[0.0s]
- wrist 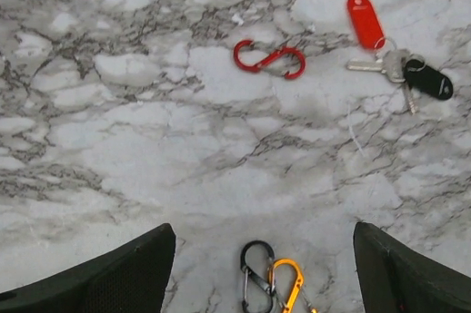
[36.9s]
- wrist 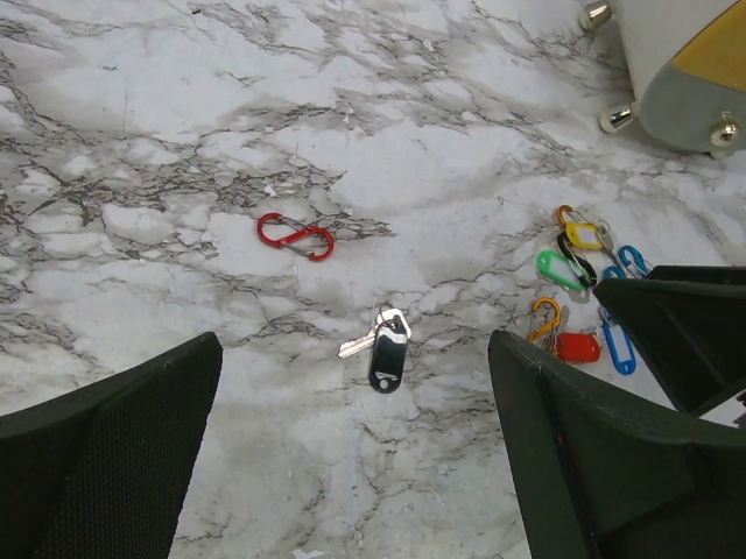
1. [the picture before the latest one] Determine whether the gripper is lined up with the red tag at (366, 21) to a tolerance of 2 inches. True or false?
False
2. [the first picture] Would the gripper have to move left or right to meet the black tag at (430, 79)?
Right
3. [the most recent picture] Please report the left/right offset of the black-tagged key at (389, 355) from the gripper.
Right: 0.6 inches
